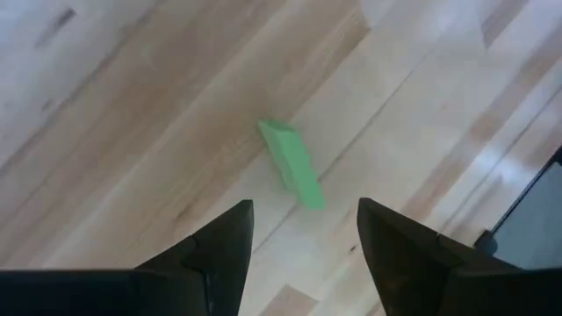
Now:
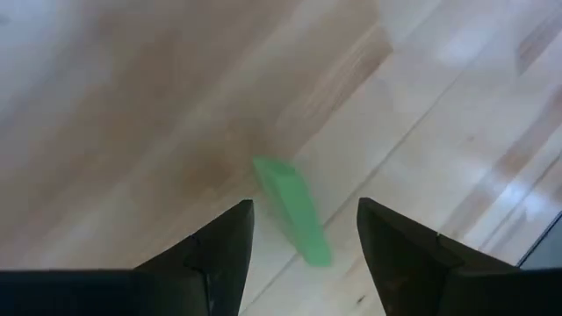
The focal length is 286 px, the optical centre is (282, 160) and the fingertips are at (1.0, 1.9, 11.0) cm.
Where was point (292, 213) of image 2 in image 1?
[291, 168]
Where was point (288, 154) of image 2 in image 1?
[287, 115]
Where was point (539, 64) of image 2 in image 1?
[503, 39]
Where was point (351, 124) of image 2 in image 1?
[338, 92]
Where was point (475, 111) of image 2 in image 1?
[446, 83]
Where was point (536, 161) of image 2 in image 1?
[506, 130]
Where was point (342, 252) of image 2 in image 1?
[335, 204]
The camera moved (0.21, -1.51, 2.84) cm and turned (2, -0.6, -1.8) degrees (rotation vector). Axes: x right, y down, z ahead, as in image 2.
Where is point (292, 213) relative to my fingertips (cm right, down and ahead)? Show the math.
In image 1: (291, 168)
Lens distortion: small
With the camera's turn undone = (291, 168) rotated by (-2, 0.6, 1.8) degrees = (294, 178)
Shift in y = 178 - 213 = -35 px
Pixels from centre = 178 - 160 = 18 px
Depth = (focal length * move down - pixels from centre * move ahead) / shift = (286 * (-1.51) - 18 * 2.84) / (-35) = (-431.86 - 51.12) / (-35) = -482.98 / (-35) = 13.8 cm
Right of the camera = (x - centre x) * depth / focal length = (292 - 282) * 13.8 / 286 = 0.5 cm
Down from the camera = (y - centre y) * depth / focal length = (213 - 160) * 13.8 / 286 = 2.6 cm
Offset = (right, down, depth) - fingertips = (0.5, 2.6, 13.8) - (1.0, 1.9, 11.0) = (-0.5, 0.7, 2.8) cm
Between the fingers? no
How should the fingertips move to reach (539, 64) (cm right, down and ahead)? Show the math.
In image 1: (503, 39)
Lens distortion: small
With the camera's turn undone = (503, 39) rotated by (-2, 0.6, 1.8) degrees = (508, 57)
Shift in x = 508 - 539 = -31 px
Pixels from centre = 508 - 282 = 226 px
Depth = (focal length * move right - pixels from centre * move ahead) / shift = (286 * 0.21 - 226 * 2.84) / (-31) = (60.06 - 641.84) / (-31) = -581.78 / (-31) = 18.8 cm
Right of the camera ~ 17.1 cm
Down from the camera ~ -6.4 cm
Offset = (right, down, depth) - fingertips = (17.1, -6.4, 18.8) - (1.0, 1.9, 11.0) = (16.1, -8.3, 7.8) cm
Between the fingers? no
